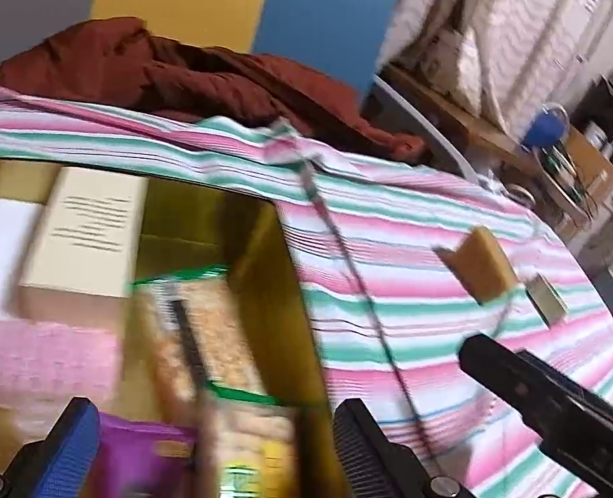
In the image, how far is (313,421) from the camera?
0.181m

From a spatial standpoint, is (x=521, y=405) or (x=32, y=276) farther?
(x=32, y=276)

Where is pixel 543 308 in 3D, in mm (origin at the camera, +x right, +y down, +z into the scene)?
(336, 70, 498)

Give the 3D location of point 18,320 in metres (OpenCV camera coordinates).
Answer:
(-0.140, 0.033, 0.162)

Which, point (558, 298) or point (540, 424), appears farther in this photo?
point (558, 298)

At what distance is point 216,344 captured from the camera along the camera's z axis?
208mm

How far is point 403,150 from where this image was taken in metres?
0.727

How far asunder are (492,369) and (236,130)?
348 mm

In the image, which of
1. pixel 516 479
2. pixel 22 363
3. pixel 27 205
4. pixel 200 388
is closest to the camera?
pixel 22 363

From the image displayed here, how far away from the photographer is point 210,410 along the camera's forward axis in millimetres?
165

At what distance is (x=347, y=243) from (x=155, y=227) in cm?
17.8

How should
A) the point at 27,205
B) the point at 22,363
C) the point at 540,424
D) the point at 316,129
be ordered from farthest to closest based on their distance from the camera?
the point at 316,129, the point at 27,205, the point at 22,363, the point at 540,424

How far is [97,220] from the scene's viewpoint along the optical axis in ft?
0.638

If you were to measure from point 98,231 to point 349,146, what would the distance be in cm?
46.8

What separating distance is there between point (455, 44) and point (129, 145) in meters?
1.194

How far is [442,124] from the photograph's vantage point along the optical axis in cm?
112.8

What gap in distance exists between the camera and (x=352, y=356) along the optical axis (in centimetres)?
27.3

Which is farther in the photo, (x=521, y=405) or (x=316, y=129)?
(x=316, y=129)

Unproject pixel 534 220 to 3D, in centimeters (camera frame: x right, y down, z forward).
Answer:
(50.8, -7.5, 80.0)

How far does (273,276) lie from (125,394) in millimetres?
114

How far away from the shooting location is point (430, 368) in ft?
0.998

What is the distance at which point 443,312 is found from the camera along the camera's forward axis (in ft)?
1.231
